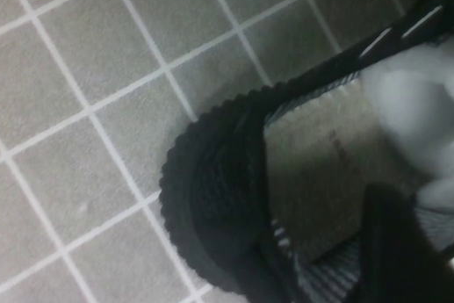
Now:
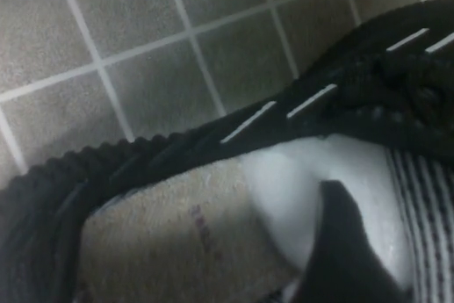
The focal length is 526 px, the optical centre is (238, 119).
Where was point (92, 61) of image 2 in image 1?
[232, 27]
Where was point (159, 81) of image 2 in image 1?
[286, 36]
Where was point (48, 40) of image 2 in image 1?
[198, 16]
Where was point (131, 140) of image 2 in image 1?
[271, 85]
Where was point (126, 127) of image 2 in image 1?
[264, 77]
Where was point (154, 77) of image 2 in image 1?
[281, 33]
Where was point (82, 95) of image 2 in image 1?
[228, 55]
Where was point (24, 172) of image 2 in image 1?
[195, 120]
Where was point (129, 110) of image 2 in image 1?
[266, 62]
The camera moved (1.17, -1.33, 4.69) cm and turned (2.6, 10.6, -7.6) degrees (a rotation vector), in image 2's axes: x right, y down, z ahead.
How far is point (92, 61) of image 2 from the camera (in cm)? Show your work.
In image 1: (232, 27)
Lens distortion: small
Without the rotation = (232, 27) rotated by (-2.6, -10.6, 7.6) degrees = (145, 44)
Shift in x = 145 - 92 = 53 px
Pixels from centre = 145 - 238 = -93 px
Depth = (focal length · move right - pixels from centre · move ahead) / shift = (526 · 1.17 - (-93) · 4.69) / 53 = (615.42 - (-436.17)) / 53 = 1051.59 / 53 = 19.8 cm
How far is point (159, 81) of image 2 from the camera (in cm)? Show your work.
In image 1: (286, 36)
Lens distortion: small
Without the rotation = (286, 36) rotated by (-2.6, -10.6, 7.6) degrees = (198, 61)
Shift in x = 198 - 159 = 39 px
Pixels from centre = 198 - 238 = -40 px
Depth = (focal length · move right - pixels from centre · move ahead) / shift = (526 · 1.17 - (-40) · 4.69) / 39 = (615.42 - (-187.6)) / 39 = 803.02 / 39 = 20.6 cm
